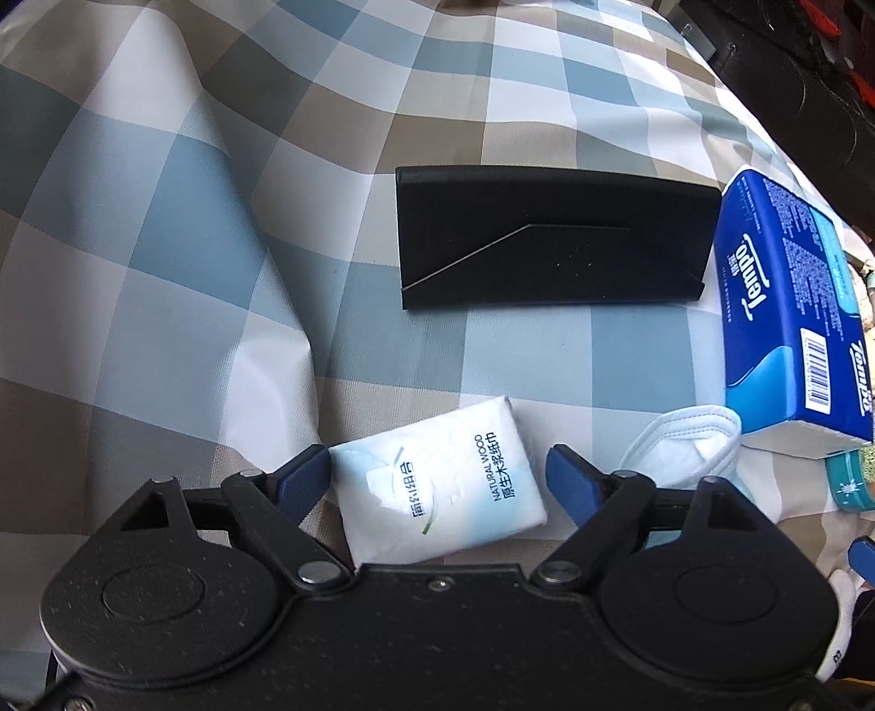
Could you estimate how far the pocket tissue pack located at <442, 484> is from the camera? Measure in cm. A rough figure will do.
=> 14
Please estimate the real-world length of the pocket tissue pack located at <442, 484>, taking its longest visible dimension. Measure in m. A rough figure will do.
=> 0.07
